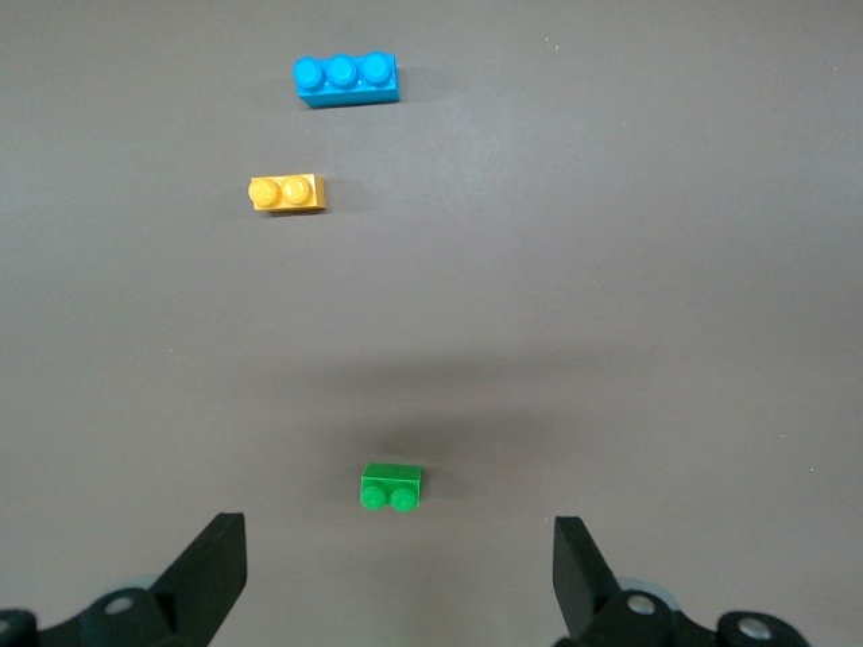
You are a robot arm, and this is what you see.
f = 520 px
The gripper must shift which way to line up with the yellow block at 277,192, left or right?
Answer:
left
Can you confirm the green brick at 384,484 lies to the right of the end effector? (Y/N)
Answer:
N
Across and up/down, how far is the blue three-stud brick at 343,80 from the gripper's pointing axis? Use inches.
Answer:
left 3.0 and up 10.3
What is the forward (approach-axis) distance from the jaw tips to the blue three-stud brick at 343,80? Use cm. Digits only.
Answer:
33.7
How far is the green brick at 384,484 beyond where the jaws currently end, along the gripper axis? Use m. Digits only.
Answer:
0.379
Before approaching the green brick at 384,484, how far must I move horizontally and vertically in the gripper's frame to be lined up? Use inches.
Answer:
left 1.7 and down 5.4
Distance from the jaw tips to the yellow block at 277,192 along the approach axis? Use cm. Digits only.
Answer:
34.9
